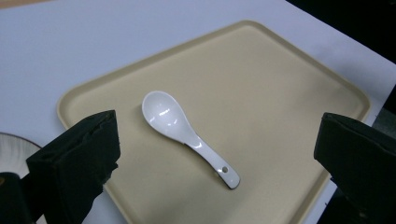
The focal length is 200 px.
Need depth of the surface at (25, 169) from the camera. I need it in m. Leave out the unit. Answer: 0.173
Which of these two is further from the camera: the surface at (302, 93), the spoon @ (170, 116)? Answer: surface at (302, 93)
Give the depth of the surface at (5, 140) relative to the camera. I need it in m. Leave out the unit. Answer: 0.173
